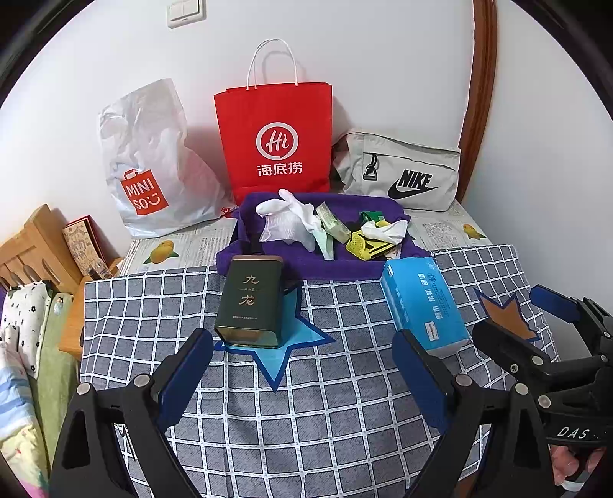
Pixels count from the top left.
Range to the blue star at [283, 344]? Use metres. 0.318 m
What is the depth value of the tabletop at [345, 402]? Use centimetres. 26.0 cm
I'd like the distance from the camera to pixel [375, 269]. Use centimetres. 37.6 cm
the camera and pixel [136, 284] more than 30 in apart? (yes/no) no
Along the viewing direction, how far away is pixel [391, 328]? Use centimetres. 33.2 cm
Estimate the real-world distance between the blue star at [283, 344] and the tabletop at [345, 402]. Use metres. 0.116 m
